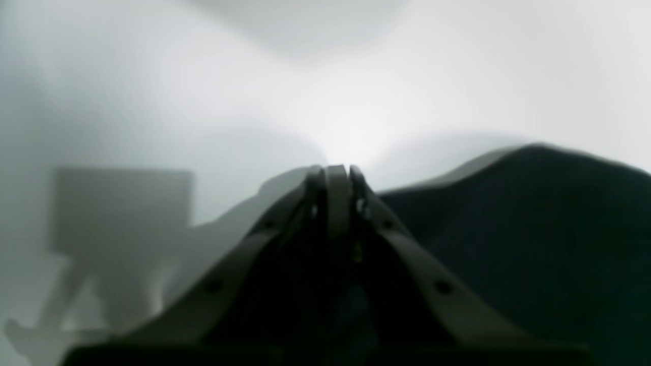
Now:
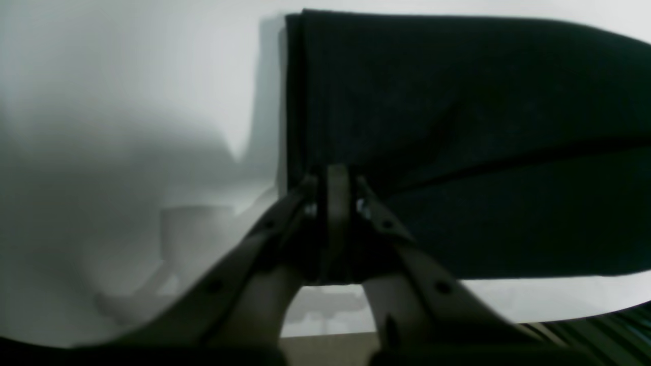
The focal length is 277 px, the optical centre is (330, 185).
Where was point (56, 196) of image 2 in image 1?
out of view
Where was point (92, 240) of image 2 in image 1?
out of view
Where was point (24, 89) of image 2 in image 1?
out of view
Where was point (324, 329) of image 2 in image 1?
out of view
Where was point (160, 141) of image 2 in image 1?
out of view
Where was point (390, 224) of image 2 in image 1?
on the gripper
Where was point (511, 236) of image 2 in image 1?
out of view
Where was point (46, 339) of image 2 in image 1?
out of view
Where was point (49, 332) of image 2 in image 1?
out of view
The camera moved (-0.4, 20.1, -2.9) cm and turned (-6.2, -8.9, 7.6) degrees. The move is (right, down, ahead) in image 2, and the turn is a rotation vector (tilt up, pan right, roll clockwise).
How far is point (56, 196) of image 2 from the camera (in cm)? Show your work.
Match in image 1: out of view, so can't triangulate
Estimated depth ≈ 17.7 cm
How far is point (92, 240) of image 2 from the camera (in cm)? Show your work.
Match in image 1: out of view, so can't triangulate
Estimated depth ≈ 18.4 cm
